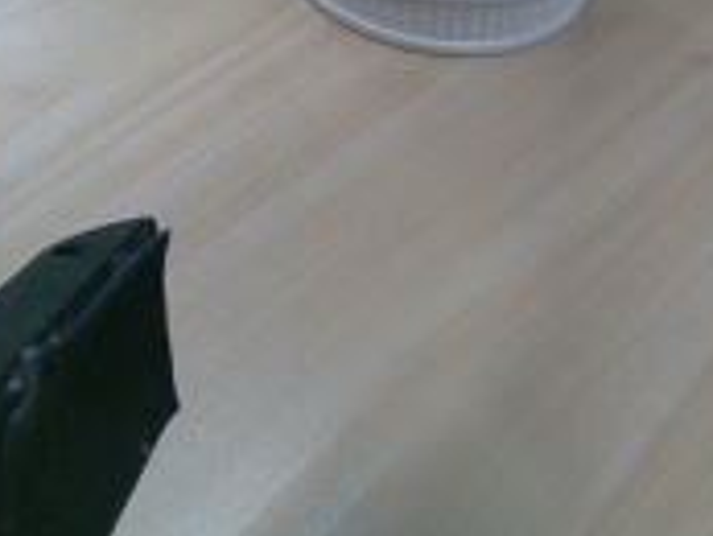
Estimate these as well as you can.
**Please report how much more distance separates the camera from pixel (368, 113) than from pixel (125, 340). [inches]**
4.0 in

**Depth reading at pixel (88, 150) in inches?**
7.0 in

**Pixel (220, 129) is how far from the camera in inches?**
7.2 in

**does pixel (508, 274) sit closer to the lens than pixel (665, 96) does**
yes

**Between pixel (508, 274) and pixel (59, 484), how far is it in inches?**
4.2 in

